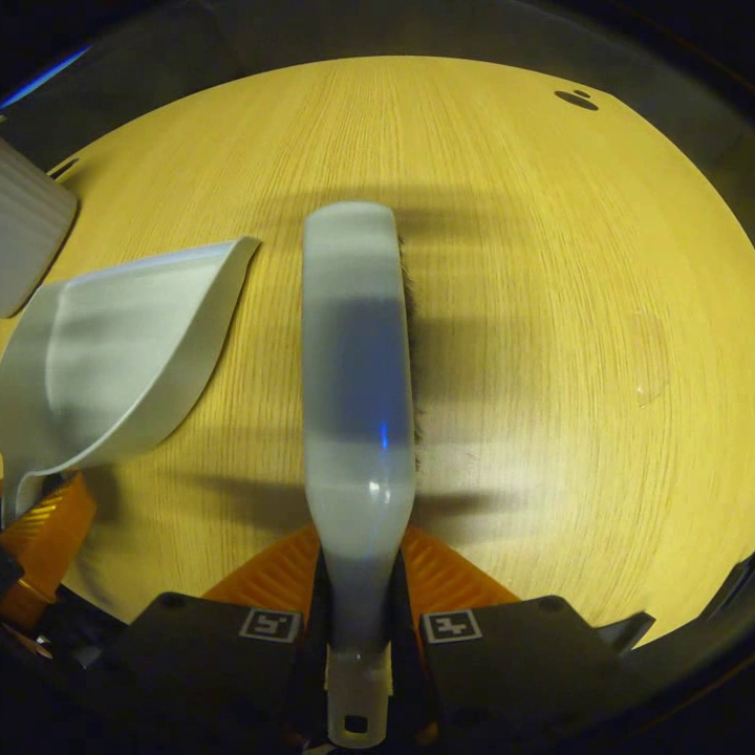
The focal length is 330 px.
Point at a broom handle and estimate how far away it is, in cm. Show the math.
Position in the image: (356, 378)
Edge pixels: (305, 476), (414, 473)
Apparent span = √((414 − 305)² + (476 − 473)²) = 109 px
Physical span ≈ 3.6 cm
Distance from the camera = focal length × physical span / apparent span = 330 × 3.6 / 109 = 10.9 cm
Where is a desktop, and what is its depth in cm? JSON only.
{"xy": [576, 314], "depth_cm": 13.6}
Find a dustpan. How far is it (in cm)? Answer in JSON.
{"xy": [112, 351], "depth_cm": 17.1}
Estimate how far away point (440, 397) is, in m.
0.14
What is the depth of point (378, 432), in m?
0.11
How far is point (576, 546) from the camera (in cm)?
12.2
